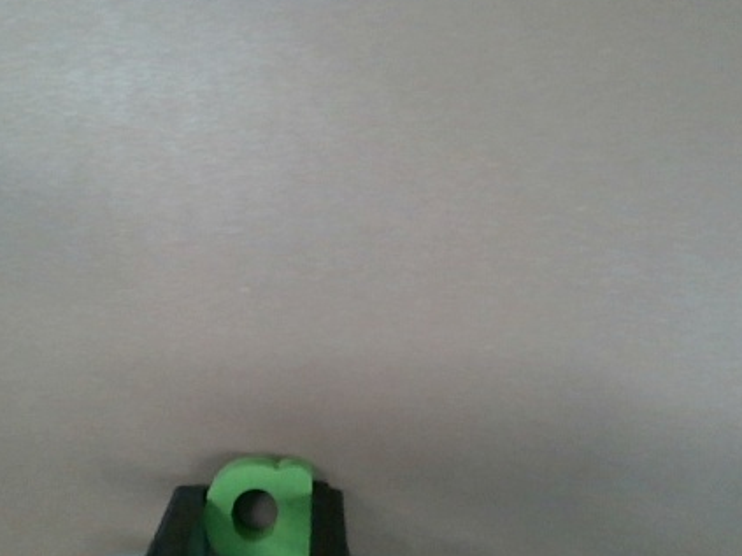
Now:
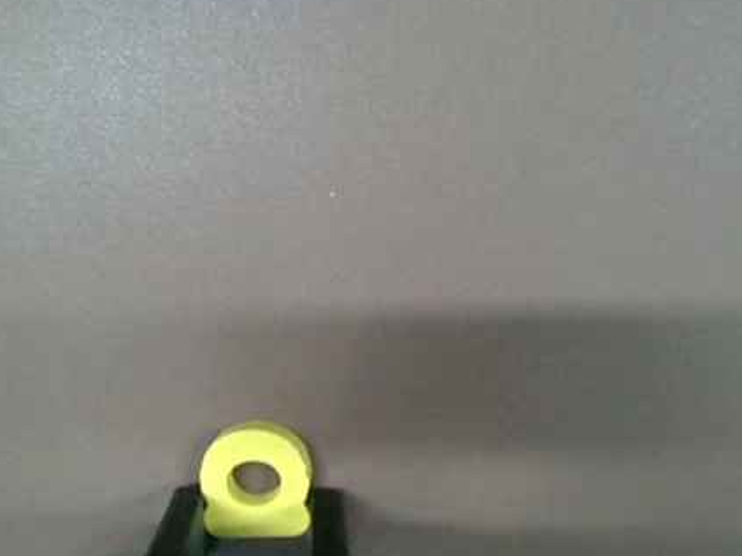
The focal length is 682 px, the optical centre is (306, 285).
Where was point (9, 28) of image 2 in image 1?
out of view
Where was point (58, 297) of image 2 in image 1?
out of view
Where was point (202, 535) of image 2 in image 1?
on the gripper
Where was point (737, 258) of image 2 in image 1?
out of view
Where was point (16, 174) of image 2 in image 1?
out of view
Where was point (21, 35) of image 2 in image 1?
out of view
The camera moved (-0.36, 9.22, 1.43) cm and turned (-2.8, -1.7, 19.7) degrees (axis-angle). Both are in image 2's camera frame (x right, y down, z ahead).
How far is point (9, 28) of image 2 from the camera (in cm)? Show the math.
In image 1: out of view, so can't triangulate
Estimated depth ≈ 15.5 cm
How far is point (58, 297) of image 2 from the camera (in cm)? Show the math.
In image 1: out of view, so can't triangulate
Estimated depth ≈ 15.9 cm
